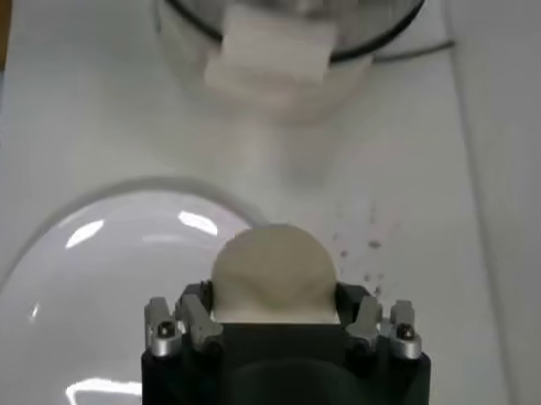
- Depth reading at pixel x=60, y=134?
- 0.393 metres.
- What is the Euclidean distance between pixel x=60, y=134 and pixel x=222, y=315?
- 0.308 metres.
- how far is pixel x=301, y=167 from pixel x=370, y=19 in real life
- 0.170 metres.
- How distant is pixel x=90, y=263 from pixel x=424, y=178?
- 0.402 metres.
- Depth reading at pixel x=301, y=167?
- 0.435 metres.
